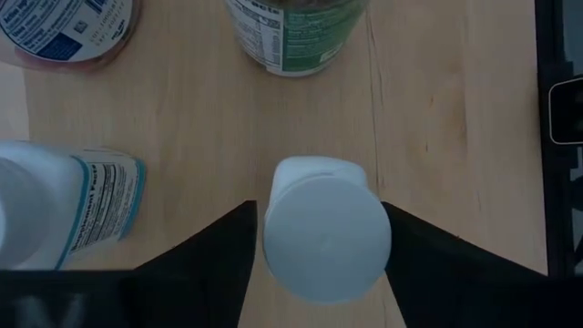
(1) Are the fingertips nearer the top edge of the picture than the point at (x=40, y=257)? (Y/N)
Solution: Y
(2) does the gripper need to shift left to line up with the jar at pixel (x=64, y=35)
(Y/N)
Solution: Y
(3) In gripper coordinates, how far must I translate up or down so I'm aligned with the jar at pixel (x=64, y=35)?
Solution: 6.6 cm up
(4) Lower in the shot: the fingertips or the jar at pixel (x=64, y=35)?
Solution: the fingertips
